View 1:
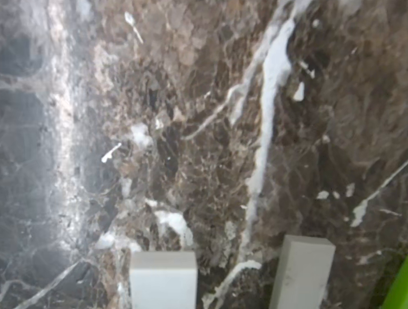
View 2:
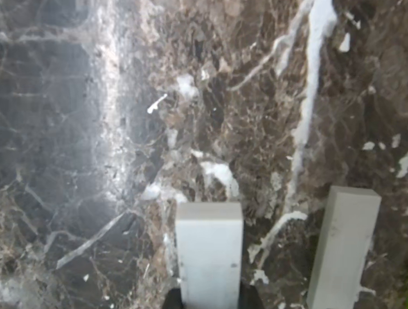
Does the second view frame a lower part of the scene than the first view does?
yes
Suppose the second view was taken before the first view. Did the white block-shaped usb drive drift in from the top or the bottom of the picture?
the top
